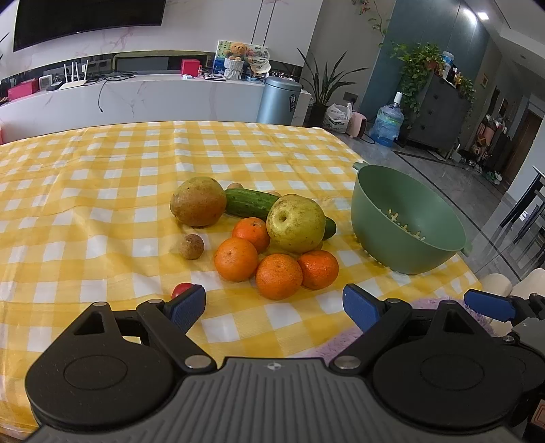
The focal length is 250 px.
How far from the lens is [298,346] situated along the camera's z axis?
21.3 cm

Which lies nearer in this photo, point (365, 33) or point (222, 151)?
point (222, 151)

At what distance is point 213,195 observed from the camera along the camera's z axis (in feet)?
0.90

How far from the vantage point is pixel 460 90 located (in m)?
2.20

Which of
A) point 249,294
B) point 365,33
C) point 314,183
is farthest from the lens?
point 365,33

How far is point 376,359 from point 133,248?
0.865 ft

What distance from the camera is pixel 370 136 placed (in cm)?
230.9

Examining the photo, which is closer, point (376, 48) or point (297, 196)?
point (297, 196)

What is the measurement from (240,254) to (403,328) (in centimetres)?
18.1

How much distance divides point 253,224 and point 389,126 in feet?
7.76

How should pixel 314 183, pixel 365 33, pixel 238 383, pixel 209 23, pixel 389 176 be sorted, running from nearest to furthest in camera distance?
pixel 238 383
pixel 389 176
pixel 314 183
pixel 209 23
pixel 365 33

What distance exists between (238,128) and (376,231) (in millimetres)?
425

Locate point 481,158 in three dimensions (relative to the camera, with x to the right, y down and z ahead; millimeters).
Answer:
(3749, -1243, 3319)

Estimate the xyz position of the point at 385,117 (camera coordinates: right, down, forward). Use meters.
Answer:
(1.056, -1.051, 2.096)

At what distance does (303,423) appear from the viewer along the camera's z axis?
40mm

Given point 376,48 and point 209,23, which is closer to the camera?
point 209,23

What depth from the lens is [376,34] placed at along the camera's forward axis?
172.7 centimetres

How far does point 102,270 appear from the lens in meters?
0.22

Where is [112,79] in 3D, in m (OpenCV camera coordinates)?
(-1.060, -0.971, 1.201)

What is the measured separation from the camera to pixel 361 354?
0.06m

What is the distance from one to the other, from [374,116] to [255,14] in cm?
162.3

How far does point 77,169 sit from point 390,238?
48.0 cm

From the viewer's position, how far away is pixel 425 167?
2177mm
